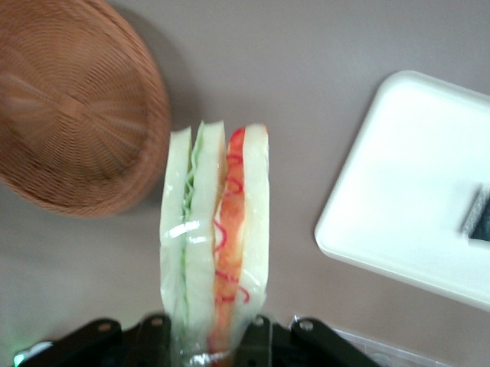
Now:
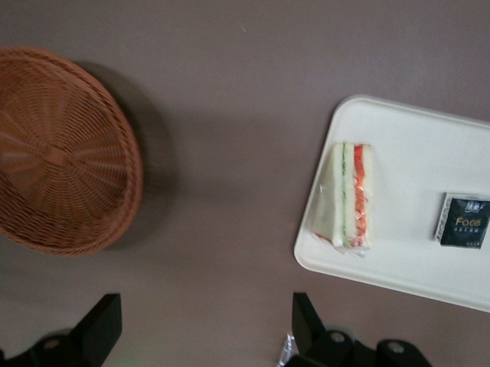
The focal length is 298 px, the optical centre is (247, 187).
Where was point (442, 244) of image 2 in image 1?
[470, 237]
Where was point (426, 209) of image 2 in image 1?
[458, 201]
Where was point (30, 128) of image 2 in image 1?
[44, 73]
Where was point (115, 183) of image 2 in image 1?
[132, 143]
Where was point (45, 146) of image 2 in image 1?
[60, 95]
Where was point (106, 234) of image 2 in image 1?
[120, 196]
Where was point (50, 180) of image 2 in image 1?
[62, 134]
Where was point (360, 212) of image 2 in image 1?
moved
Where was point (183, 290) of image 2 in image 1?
hidden
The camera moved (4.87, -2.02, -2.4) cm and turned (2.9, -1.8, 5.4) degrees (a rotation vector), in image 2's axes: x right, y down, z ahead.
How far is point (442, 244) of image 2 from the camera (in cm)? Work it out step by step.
Match in image 1: (470, 237)
Lens distortion: small
With the camera's turn undone = (470, 237) rotated by (-2.9, 1.8, -5.4) degrees = (491, 232)
Disparity in x = 491 − 442 = 49 px
Pixels from centre = 491 − 247 = 244 px
Depth = (focal length × move right − pixels from centre × move ahead) / disparity = (298 × 4.87 − 244 × (-2.4)) / 49 = (1451.26 − (-585.6)) / 49 = 2036.86 / 49 = 41.6 cm
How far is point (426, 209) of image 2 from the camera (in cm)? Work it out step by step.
Match in image 1: (458, 201)
Lens distortion: small
With the camera's turn undone = (458, 201) rotated by (-2.9, 1.8, -5.4) degrees = (474, 196)
Disparity in x = 474 − 426 = 48 px
Pixels from centre = 474 − 247 = 227 px
Depth = (focal length × move right − pixels from centre × move ahead) / disparity = (298 × 4.87 − 227 × (-2.4)) / 48 = (1451.26 − (-544.8)) / 48 = 1996.06 / 48 = 41.6 cm
